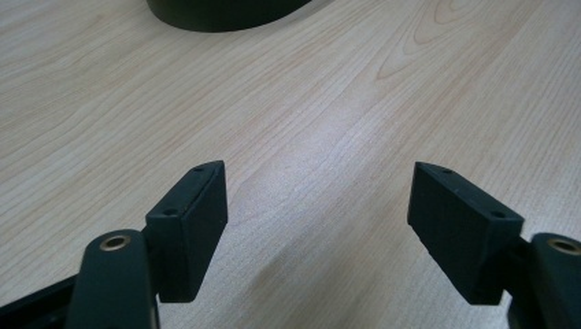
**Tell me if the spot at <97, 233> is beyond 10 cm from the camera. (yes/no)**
yes

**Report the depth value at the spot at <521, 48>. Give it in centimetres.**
Around 19.0 cm.

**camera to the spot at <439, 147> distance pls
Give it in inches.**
Approximately 6.0 in.

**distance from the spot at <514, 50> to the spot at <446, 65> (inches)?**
approx 1.9 in

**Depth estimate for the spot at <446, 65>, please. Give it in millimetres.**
The spot at <446, 65> sits about 186 mm away.

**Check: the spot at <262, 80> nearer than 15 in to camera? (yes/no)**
yes

